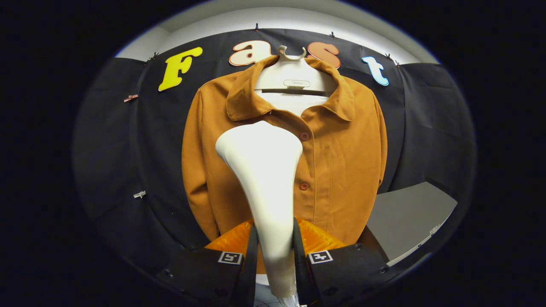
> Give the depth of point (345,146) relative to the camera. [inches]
Close to 9.3 inches.
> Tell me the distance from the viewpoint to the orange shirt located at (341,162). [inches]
9.4 inches.
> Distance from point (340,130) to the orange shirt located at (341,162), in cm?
approx 6.8 centimeters
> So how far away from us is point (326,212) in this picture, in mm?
Its depth is about 258 millimeters.
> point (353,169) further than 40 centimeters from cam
no
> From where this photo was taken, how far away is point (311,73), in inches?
It's about 8.7 inches away.
